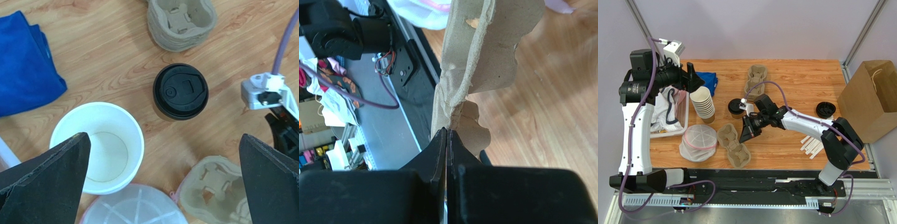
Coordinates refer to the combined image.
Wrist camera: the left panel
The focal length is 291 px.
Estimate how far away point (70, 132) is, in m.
0.309
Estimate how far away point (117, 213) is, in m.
0.433
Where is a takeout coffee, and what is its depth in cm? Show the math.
Pixel: (179, 91)
Edge pixels: (180, 63), (180, 120)
Span in pixels = 120 − 63 = 57 px
Real span ≈ 8.7 cm
Depth = focal length × real span ÷ span in pixels = 291 × 8.7 ÷ 57 = 44.4 cm
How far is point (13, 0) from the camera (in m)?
0.532
